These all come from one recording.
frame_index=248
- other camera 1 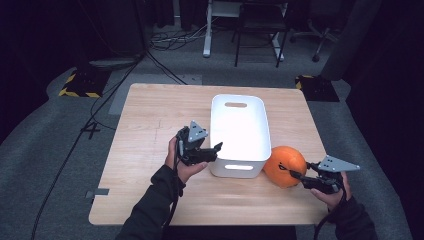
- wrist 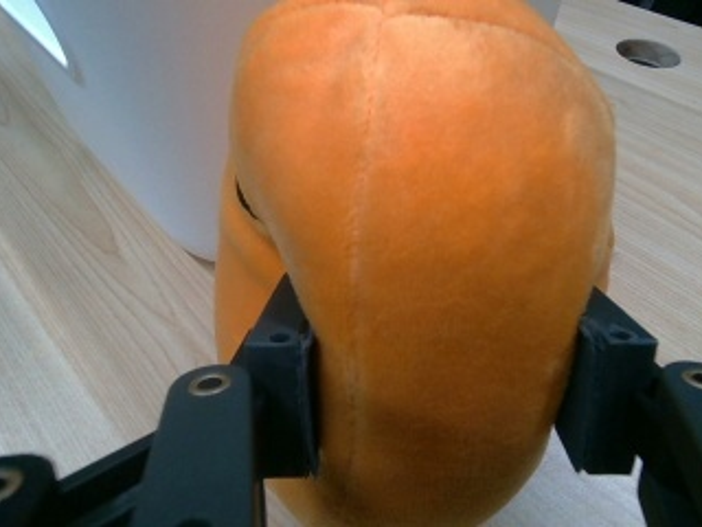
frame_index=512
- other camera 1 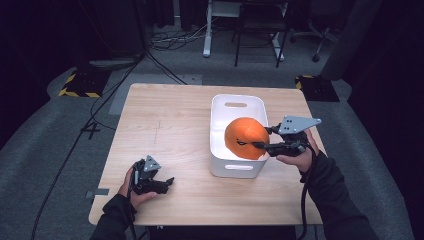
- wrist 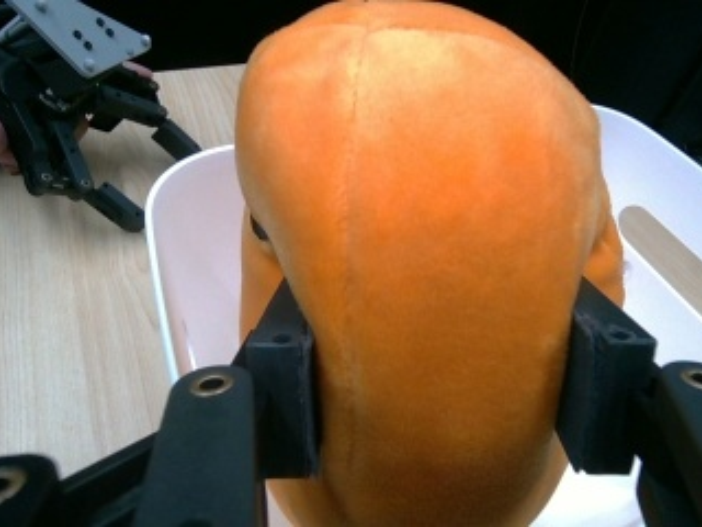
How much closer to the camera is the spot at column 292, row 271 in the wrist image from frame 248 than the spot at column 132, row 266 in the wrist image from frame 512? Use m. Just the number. 0.267
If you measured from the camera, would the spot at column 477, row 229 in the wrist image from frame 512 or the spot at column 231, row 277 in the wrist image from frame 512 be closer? spot at column 477, row 229 in the wrist image from frame 512
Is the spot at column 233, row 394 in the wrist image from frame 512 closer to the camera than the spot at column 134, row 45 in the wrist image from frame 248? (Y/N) Y
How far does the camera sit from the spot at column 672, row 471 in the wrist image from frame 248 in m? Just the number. 0.063
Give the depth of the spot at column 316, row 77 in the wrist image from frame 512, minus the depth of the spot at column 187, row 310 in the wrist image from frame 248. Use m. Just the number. -0.136
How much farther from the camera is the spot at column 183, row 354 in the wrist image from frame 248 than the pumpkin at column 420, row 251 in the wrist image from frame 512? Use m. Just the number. 0.126
